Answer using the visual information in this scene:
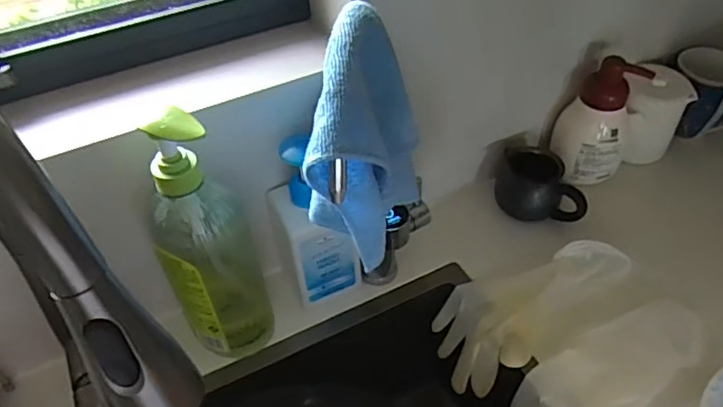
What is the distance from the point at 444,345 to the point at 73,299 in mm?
462

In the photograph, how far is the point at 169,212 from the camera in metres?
0.465

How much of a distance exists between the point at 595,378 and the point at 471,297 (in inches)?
5.76

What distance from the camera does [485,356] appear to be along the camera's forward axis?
1.941 ft

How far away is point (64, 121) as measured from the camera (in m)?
0.533

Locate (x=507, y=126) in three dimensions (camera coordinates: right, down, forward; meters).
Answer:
(0.187, -0.099, 0.737)

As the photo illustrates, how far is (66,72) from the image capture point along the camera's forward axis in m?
0.516

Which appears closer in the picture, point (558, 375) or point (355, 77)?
point (355, 77)

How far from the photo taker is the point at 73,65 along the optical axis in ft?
1.697

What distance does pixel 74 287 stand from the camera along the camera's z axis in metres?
0.263

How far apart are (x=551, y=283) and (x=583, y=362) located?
97 millimetres

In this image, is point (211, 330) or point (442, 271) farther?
point (442, 271)

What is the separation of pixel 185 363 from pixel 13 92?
0.322 m

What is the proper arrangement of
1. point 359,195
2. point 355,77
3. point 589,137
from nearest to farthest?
point 355,77 < point 359,195 < point 589,137

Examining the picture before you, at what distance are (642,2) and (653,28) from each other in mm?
37

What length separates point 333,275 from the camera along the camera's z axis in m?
0.594

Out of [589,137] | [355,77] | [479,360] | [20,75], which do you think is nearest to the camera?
[355,77]

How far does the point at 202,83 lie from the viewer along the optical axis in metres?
0.591

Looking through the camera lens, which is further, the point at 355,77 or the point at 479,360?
the point at 479,360

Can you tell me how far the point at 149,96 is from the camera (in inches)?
22.57

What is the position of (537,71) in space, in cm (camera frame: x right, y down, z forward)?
(21.7, -16.2, 70.9)

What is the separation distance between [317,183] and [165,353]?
13.1 cm

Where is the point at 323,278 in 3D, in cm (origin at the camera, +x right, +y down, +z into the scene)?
(-3.9, 7.6, 59.0)
